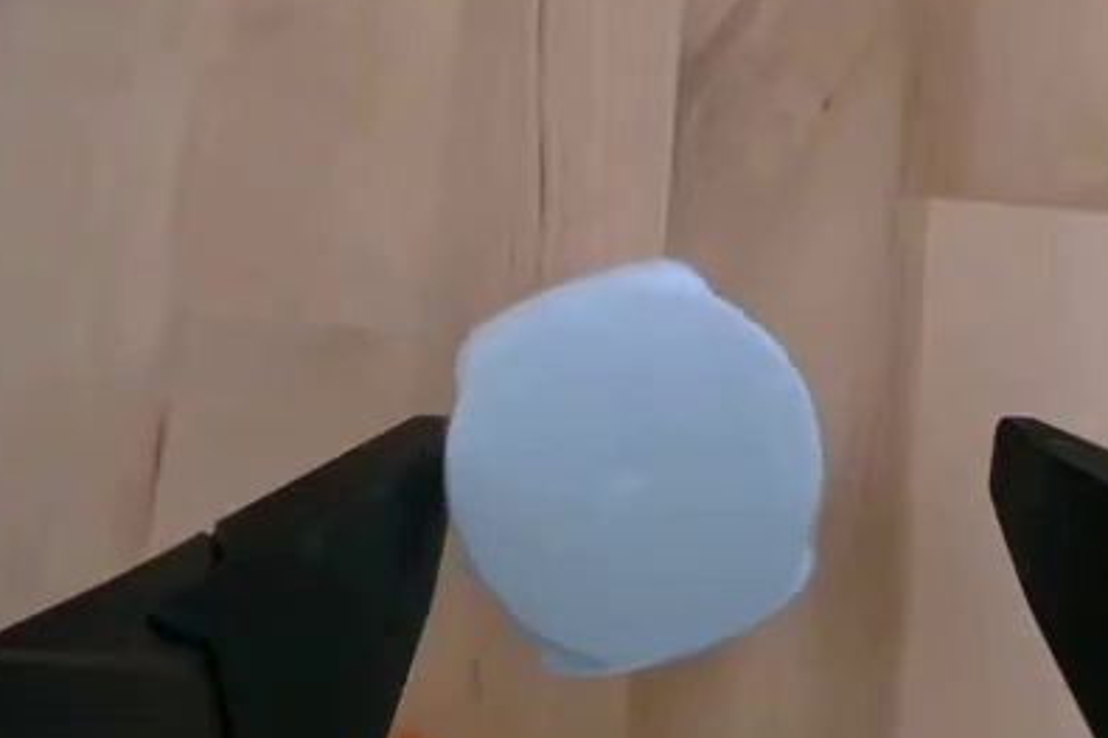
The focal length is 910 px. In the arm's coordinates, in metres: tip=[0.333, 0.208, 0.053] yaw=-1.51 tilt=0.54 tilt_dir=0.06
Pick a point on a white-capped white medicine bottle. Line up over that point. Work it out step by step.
White-capped white medicine bottle: at (632, 461)
Spot straight below the gripper: (736, 445)
Offset right in the picture ≈ -0.012 m
Offset up in the picture ≈ -0.002 m
Picture right, in the arm's axes = (cos(yaw), sin(yaw)) = (cos(-1.51), sin(-1.51)) = (0.061, -0.998)
Picture up, in the arm's axes = (-sin(yaw), cos(yaw)) = (0.998, 0.061)
Move = offset right × picture right + offset up × picture up = -0.012 × (0.061, -0.998) + (-0.002) × (0.998, 0.061) = (-0.003, 0.012) m
New position = tip + move = (0.333, 0.208) + (-0.003, 0.012) = (0.330, 0.220) m
Length of the move = √((-0.003)² + 0.012²) = 0.012 m
Lined up to begin with (within 0.02 m)? 0.012 < 0.02, so yes
